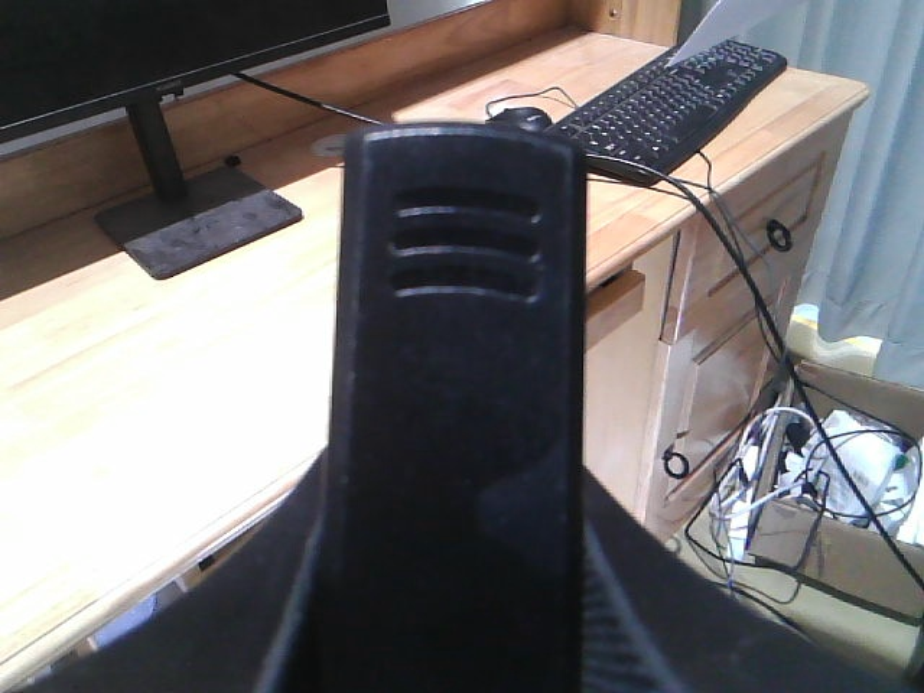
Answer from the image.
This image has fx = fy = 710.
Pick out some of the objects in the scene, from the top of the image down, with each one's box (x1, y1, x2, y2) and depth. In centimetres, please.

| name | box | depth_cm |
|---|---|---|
| black computer monitor | [0, 0, 388, 279] | 60.4 |
| light blue curtain | [744, 0, 924, 387] | 152.1 |
| black computer keyboard | [550, 40, 787, 185] | 86.5 |
| black computer mouse | [488, 107, 553, 131] | 87.3 |
| cardboard box | [749, 362, 924, 621] | 109.9 |
| white cable | [718, 406, 814, 511] | 132.3 |
| white plastic bag | [804, 410, 901, 521] | 117.3 |

